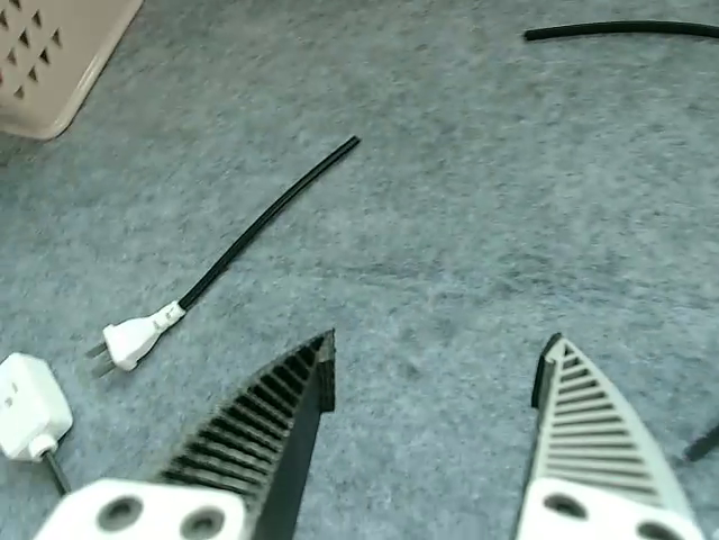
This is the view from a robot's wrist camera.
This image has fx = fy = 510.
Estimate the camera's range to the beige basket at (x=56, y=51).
approximately 32.3 cm

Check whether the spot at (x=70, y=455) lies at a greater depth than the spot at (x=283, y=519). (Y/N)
Y

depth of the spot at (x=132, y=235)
approximately 27.8 cm

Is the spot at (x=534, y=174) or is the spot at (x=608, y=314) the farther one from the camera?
the spot at (x=534, y=174)

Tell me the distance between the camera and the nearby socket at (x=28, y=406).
approximately 23.3 cm

